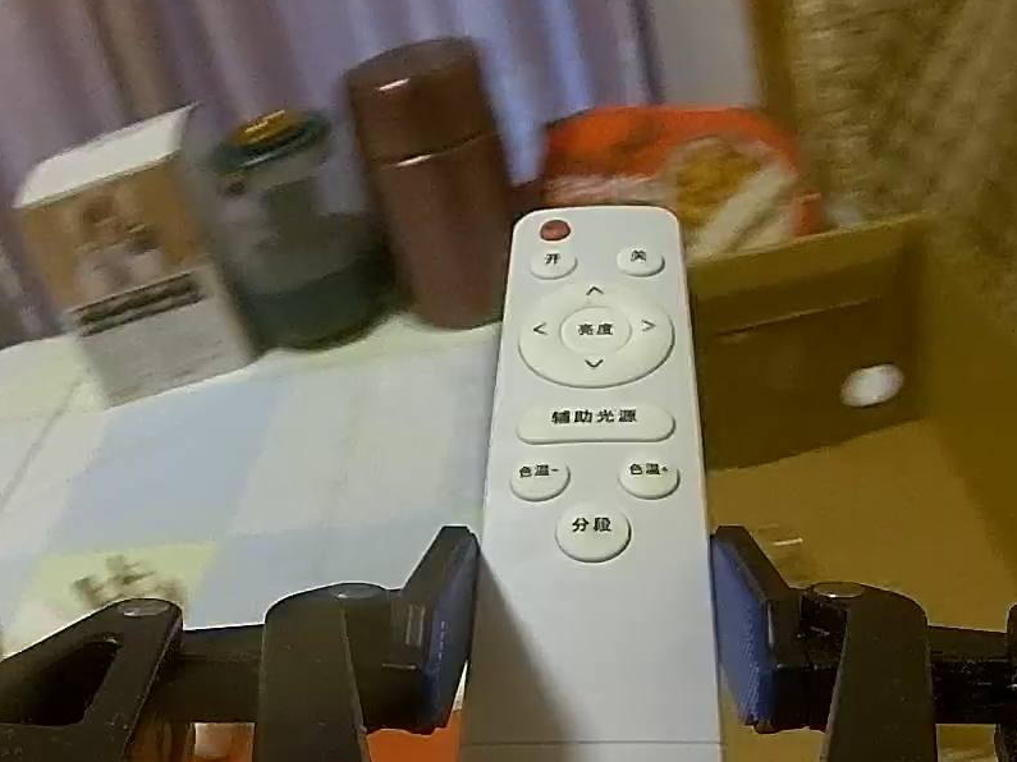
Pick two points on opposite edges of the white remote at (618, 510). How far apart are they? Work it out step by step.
Actual size ≈ 3.4 cm
Edge pixels: (482, 510), (706, 510)
Apparent size = 706 - 482 = 224 px
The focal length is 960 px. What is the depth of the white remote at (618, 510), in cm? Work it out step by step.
Depth = focal length * actual size / apparent size = 960 * 3.4 / 224 = 14.6 cm
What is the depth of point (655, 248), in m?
0.185
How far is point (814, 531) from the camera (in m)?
0.473
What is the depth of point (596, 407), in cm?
15.6
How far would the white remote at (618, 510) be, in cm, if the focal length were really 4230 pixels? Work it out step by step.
Depth = focal length * actual size / apparent size = 4230 * 3.4 / 224 = 64.2 cm
